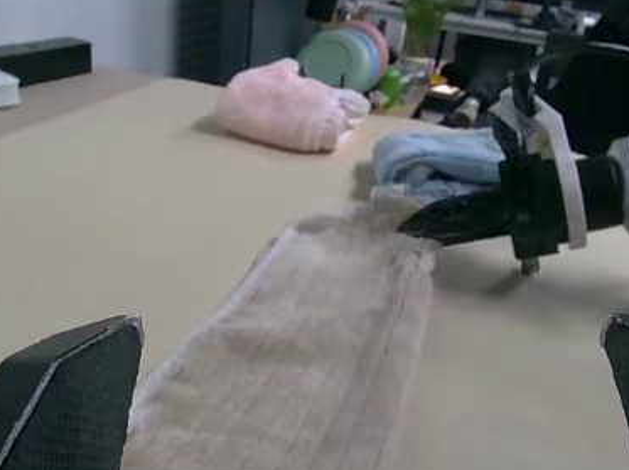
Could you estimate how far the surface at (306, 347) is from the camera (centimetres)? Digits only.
32.1
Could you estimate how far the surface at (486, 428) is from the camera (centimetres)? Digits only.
29.3
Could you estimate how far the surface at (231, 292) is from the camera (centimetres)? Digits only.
36.8
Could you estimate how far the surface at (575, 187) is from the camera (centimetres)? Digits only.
39.2
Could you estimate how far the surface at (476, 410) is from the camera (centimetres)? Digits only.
30.5
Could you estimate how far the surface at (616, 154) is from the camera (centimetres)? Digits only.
41.0
